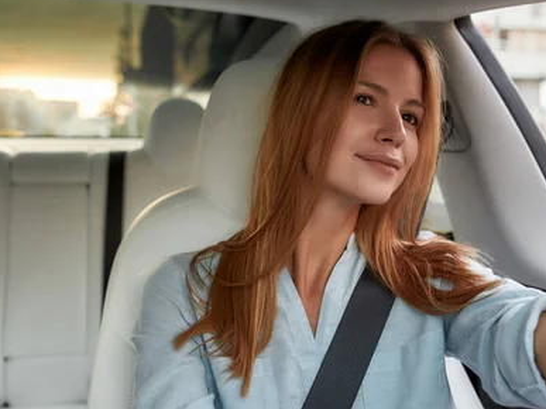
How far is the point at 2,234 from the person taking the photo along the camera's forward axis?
8.01 ft

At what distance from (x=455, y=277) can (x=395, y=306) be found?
0.10 meters

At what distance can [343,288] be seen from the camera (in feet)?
4.32

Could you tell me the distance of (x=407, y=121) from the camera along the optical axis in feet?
4.41

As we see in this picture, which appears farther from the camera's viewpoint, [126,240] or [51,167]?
[51,167]

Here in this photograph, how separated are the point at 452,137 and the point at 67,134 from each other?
1452 millimetres

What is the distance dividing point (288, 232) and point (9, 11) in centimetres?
182

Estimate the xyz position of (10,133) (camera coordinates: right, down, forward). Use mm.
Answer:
(-913, -248, 2888)

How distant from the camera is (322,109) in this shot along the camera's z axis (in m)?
1.27

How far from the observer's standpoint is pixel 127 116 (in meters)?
2.92

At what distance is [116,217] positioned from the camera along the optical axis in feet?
8.11

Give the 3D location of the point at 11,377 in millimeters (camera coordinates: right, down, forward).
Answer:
(-757, 501, 2406)

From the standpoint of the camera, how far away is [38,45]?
3.03m

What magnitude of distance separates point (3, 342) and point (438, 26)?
1499mm

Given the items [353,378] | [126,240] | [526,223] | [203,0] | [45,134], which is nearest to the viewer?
[353,378]

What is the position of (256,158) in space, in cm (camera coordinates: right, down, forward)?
(-3, -8, 143)

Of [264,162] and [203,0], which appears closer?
[264,162]

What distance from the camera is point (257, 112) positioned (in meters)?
1.45

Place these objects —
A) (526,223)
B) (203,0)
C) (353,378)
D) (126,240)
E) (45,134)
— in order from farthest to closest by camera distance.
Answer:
(45,134)
(203,0)
(526,223)
(126,240)
(353,378)

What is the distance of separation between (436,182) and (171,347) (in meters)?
0.67

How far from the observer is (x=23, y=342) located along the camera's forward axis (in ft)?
7.96

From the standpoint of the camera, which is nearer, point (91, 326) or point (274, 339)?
point (274, 339)

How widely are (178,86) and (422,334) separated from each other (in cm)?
199
